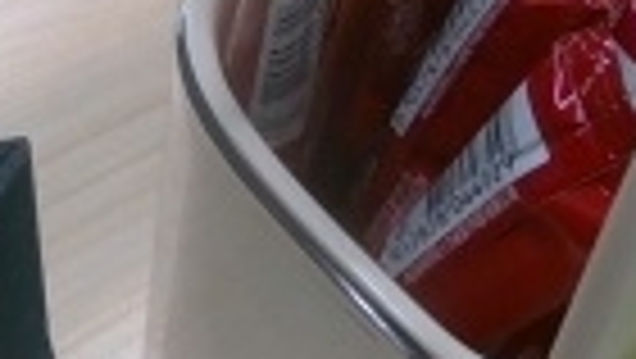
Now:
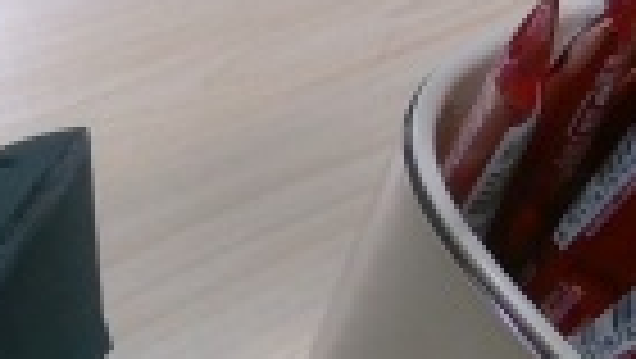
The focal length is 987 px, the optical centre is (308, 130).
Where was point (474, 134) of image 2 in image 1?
[245, 6]
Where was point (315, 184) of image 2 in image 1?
hidden
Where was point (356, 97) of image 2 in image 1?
out of view
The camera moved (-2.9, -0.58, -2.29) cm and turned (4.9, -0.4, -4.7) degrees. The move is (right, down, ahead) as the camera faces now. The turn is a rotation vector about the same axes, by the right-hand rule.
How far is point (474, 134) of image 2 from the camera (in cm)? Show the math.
In image 1: (245, 6)
Lens distortion: small
With the camera's turn undone = (245, 6) rotated by (-4.9, 0.4, 4.7) degrees = (259, 87)
Disparity in x = 259 - 474 = -215 px
Pixels from centre = 259 - 308 = -49 px
Depth = (focal length × move right - pixels from centre × move ahead) / disparity = (987 × (-2.9) - (-49) × (-2.29)) / (-215) = (-2862.3 - 112.21) / (-215) = -2974.51 / (-215) = 13.8 cm
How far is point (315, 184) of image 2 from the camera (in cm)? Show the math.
In image 1: hidden, so can't triangulate
Estimated depth ≈ 32.9 cm
